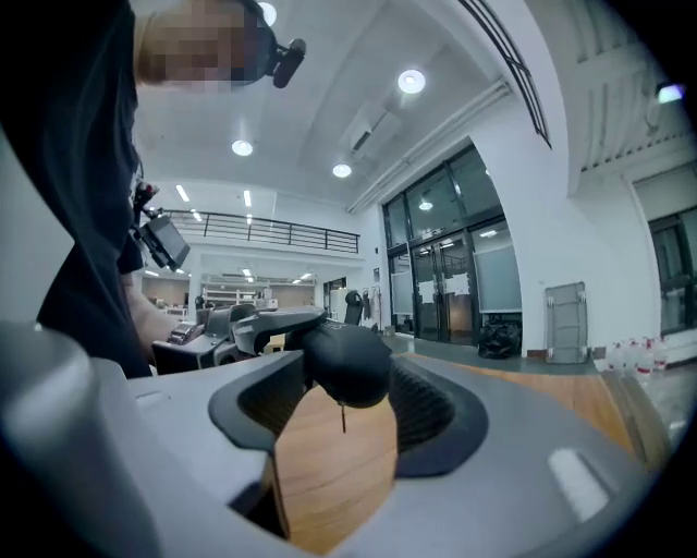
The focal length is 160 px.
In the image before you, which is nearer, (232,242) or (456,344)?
(456,344)

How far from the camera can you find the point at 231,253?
3.90 m

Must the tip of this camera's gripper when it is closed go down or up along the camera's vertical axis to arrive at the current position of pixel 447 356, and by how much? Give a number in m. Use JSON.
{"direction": "down", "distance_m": 1.377}

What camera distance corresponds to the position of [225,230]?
12.866 ft

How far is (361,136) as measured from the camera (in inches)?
116.94

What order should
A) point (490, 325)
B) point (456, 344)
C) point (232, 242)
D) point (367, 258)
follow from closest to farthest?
1. point (490, 325)
2. point (456, 344)
3. point (232, 242)
4. point (367, 258)

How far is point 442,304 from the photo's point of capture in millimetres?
3275

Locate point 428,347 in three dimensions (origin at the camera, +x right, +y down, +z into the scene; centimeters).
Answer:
(172.3, 150.2, 301.1)

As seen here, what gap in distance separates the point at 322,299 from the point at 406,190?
451.6cm

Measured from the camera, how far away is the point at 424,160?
3.23 m

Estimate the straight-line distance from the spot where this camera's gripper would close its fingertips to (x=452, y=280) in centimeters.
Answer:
378.2

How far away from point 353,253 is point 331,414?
16.538 feet

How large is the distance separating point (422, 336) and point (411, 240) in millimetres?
2443

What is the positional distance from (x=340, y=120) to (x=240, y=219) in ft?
12.04

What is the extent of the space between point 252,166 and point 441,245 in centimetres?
512.8

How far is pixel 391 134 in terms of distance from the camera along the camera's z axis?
10.183ft

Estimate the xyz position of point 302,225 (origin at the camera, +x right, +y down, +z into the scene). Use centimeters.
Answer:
(-125.6, -145.3, 470.3)

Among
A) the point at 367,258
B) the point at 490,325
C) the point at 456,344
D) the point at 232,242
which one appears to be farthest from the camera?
the point at 367,258

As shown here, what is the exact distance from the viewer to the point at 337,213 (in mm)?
5425

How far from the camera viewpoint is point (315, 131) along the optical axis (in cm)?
311.6

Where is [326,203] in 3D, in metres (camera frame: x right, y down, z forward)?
(-0.619, -2.382, 5.281)

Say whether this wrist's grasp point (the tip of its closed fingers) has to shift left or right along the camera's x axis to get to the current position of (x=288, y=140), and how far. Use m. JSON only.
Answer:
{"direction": "left", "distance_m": 1.351}

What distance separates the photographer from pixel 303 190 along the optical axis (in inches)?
185.94

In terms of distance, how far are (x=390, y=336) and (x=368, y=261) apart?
7.613ft

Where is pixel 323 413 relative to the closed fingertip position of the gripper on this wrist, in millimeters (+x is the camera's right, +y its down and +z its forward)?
(-55, 371, 305)

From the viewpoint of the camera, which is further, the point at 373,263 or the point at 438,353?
the point at 373,263

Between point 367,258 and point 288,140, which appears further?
point 367,258
